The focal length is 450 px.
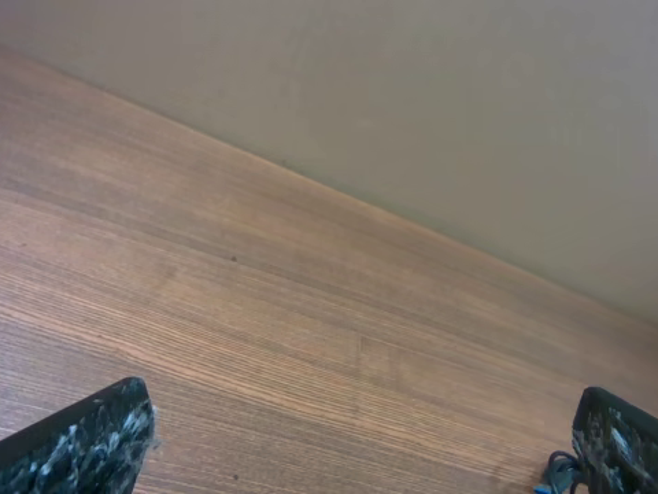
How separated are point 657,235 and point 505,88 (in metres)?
0.343

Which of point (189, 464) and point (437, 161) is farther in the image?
point (437, 161)

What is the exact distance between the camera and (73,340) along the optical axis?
28.3cm

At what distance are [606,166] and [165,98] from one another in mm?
603

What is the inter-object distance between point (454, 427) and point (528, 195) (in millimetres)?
399

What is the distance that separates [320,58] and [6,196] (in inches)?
14.15

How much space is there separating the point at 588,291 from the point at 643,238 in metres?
0.117

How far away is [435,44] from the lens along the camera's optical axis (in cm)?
53.0

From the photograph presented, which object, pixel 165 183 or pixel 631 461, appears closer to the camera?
pixel 631 461

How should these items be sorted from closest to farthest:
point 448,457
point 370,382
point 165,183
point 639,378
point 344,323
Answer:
point 448,457
point 370,382
point 344,323
point 165,183
point 639,378

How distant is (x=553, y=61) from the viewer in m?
0.525

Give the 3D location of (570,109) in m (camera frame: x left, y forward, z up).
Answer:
(-0.316, 0.552, 0.180)

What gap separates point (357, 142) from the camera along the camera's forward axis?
60.2cm

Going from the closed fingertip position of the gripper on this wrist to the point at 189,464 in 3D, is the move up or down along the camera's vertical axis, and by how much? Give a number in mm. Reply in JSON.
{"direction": "down", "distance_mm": 84}

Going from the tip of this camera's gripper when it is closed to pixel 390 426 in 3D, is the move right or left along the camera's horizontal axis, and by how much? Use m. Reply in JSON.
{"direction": "right", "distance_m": 0.037}

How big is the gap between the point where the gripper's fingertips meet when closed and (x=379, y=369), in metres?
0.278

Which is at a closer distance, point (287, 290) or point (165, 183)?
point (287, 290)

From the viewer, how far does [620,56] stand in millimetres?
515

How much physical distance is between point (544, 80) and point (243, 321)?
0.471m

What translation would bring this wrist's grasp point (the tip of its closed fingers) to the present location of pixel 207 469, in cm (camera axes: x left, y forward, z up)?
(7.4, 15.3, -8.8)

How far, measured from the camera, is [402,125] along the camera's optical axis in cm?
58.4

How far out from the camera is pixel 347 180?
0.631 metres

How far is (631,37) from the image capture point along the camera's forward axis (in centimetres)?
50.2

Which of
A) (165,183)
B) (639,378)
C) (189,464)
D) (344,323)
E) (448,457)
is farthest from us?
(639,378)

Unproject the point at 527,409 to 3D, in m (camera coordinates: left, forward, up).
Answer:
(-0.183, 0.392, -0.150)

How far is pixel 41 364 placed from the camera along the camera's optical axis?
0.264m

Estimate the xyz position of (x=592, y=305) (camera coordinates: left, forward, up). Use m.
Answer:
(-0.415, 0.661, -0.092)
